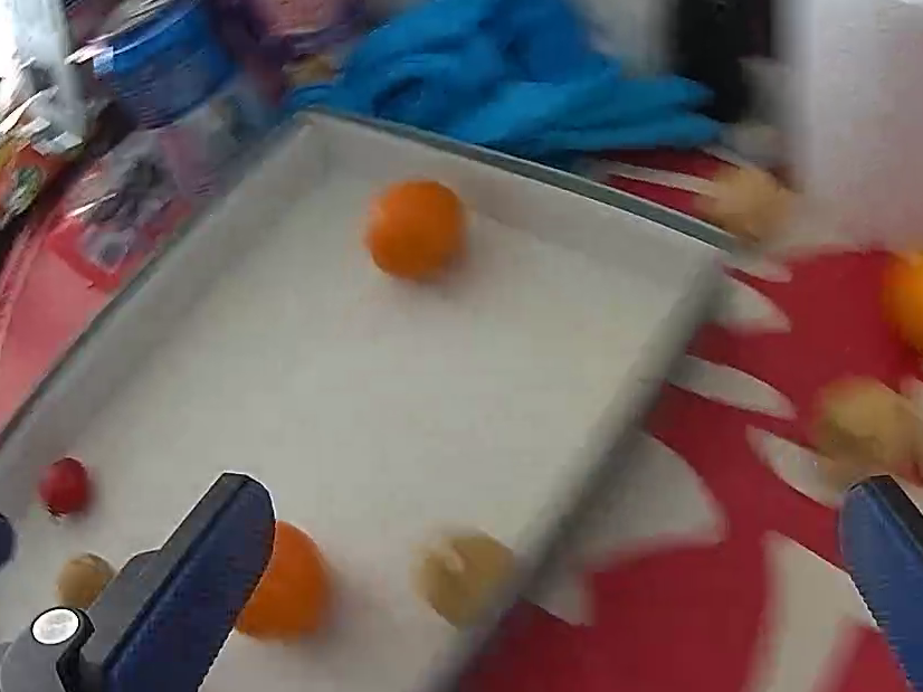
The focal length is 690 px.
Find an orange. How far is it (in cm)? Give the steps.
Position in the image: (416, 228)
Edge pixels: (413, 282), (418, 180)
Apparent size = sqrt((418 - 413)^2 + (282 - 180)^2) = 102 px
Physical size: about 3.7 cm
Depth = focal length * physical size / apparent size = 690 * 3.7 / 102 = 25.0 cm
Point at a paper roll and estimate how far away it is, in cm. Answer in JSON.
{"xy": [896, 77], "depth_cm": 17.3}
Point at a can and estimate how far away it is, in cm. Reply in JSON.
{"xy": [181, 66], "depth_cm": 25.6}
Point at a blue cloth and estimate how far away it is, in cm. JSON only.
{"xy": [527, 77], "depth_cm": 27.7}
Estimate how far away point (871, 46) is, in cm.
17.0
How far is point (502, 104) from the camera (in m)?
0.264
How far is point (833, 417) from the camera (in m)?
0.167
